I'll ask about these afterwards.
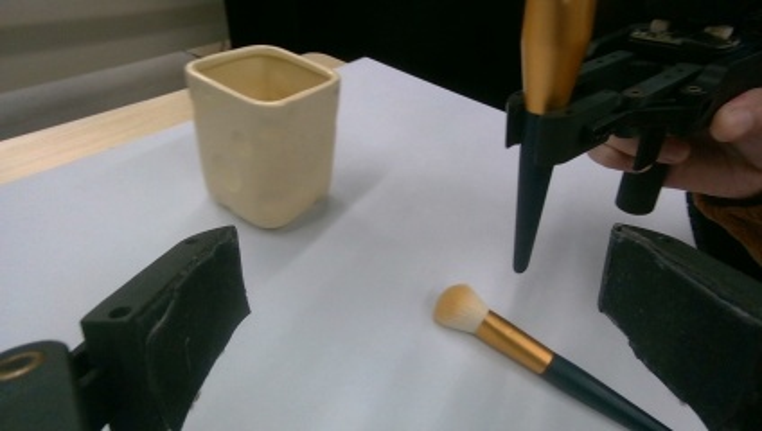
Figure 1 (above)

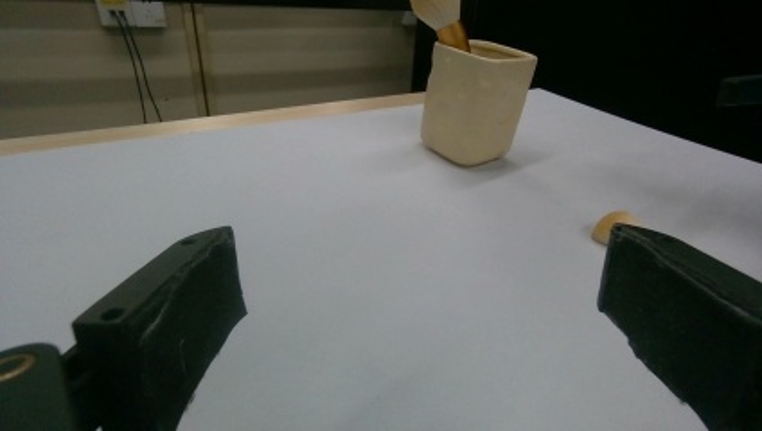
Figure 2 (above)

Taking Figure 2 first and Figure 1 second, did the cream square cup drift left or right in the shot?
left
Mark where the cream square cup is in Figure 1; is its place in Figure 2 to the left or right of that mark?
right
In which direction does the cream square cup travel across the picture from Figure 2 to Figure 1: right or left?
left
